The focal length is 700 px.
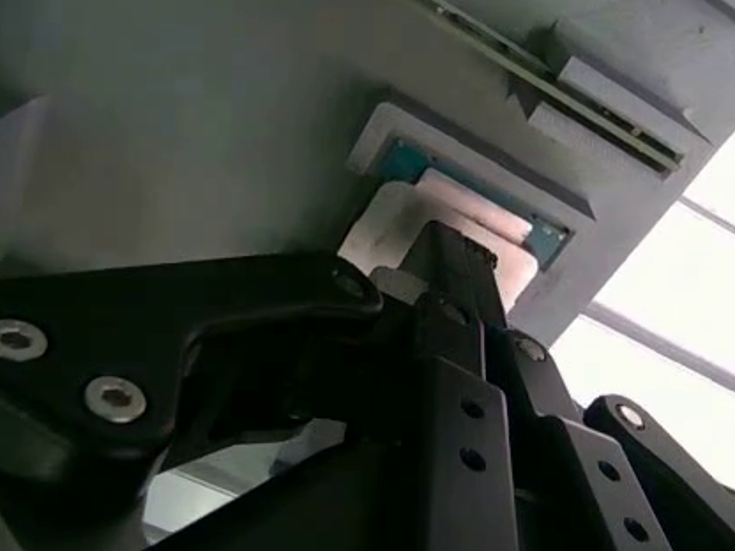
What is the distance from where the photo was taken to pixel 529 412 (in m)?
0.109

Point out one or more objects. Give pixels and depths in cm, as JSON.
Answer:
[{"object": "pale cpu", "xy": [387, 223], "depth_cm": 16.1}]

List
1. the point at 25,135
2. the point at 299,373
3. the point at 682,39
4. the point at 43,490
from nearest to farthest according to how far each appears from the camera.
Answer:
the point at 43,490 → the point at 299,373 → the point at 682,39 → the point at 25,135

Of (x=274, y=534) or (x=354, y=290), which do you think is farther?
(x=354, y=290)

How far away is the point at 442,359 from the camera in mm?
103

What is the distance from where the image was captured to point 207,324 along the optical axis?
0.092 meters

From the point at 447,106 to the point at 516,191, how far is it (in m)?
0.025

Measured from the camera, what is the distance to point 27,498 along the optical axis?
0.232 feet

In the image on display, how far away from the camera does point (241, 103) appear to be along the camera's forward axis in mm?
164

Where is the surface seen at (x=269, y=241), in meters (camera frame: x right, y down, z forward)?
(-0.025, -0.009, 0.182)

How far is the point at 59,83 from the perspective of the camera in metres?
0.165

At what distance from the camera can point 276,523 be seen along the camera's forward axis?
2.87 inches

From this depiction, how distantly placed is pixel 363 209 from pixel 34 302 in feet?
0.310

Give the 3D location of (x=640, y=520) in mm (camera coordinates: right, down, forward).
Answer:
(35, 31, 86)

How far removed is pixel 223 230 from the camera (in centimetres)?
18.1

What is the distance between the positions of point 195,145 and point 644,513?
0.421 ft

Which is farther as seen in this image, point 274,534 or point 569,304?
point 569,304

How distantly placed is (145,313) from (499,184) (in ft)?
0.306
